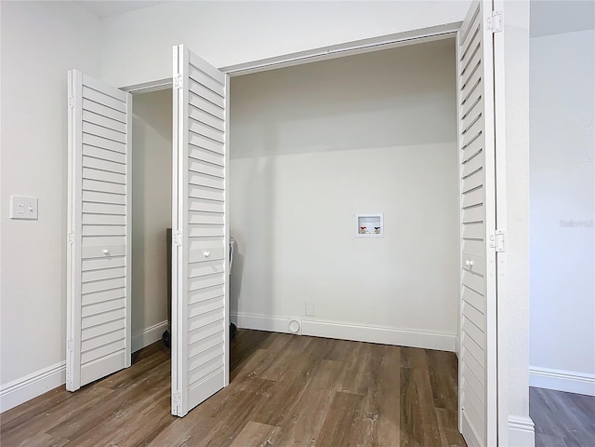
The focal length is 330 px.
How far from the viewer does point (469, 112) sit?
1.52 m

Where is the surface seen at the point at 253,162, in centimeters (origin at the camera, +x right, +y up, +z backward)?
(-46, 63, -338)

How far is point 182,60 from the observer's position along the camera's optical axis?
1771 mm

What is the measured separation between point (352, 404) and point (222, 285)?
107 centimetres

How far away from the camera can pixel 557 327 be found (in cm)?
215

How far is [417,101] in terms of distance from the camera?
2.82m

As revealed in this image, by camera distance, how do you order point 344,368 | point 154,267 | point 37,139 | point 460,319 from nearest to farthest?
1. point 460,319
2. point 37,139
3. point 344,368
4. point 154,267

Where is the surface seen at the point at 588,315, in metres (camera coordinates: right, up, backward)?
(1.88, -0.59, -2.10)

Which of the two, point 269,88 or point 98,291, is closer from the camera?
point 98,291

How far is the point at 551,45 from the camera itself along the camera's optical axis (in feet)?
7.14

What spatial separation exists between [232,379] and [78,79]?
222 centimetres

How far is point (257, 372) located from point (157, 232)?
1577 millimetres

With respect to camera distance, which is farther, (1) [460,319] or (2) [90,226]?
(2) [90,226]

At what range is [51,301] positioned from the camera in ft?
6.93

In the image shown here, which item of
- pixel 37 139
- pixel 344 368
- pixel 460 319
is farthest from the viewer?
pixel 344 368

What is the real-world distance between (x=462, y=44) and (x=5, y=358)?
3.00 metres

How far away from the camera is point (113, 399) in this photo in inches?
77.6

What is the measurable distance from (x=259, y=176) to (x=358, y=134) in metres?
1.07

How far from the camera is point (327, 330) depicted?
306cm

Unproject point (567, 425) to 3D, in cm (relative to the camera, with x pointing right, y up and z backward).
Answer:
(145, -108, -174)

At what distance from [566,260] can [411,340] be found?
129cm

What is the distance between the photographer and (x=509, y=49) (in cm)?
152
